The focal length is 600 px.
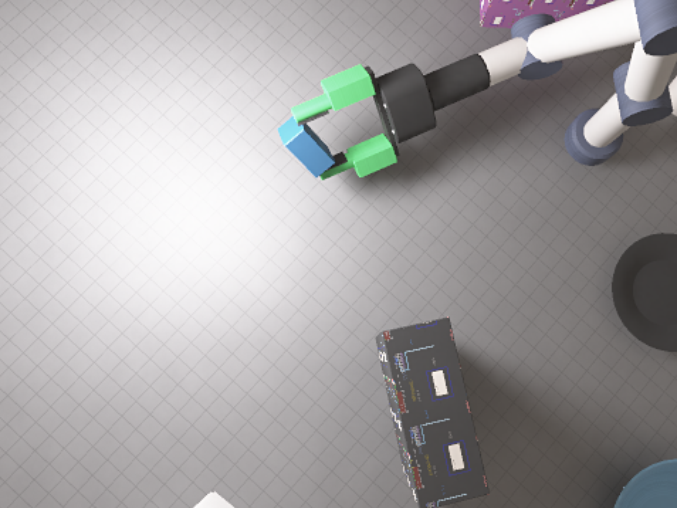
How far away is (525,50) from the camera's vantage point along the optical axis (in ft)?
2.202

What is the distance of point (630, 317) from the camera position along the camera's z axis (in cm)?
72.1

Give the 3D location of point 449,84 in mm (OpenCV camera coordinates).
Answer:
(126, -191, 671)

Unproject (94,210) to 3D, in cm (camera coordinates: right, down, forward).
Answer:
(-29.7, -5.3, 77.7)

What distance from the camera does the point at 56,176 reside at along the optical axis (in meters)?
0.785

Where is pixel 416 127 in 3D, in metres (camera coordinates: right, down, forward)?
(0.091, -0.146, 0.686)

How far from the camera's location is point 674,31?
17.21 inches

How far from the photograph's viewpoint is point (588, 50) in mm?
568

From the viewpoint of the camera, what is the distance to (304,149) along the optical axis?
2.208 ft

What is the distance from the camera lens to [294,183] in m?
0.775

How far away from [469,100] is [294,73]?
23.2 cm

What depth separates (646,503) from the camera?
0.692 m

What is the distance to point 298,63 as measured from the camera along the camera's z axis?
0.802 m
